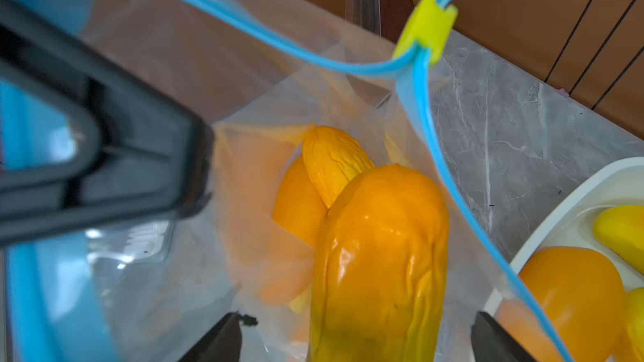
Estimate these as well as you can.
1. The mango at column 640, row 230 — left of the gripper or not? (yes/no)
no
2. From the tips of the fingers, how far forward along the approach axis is the mango at column 640, row 230, in mm?
approximately 148 mm
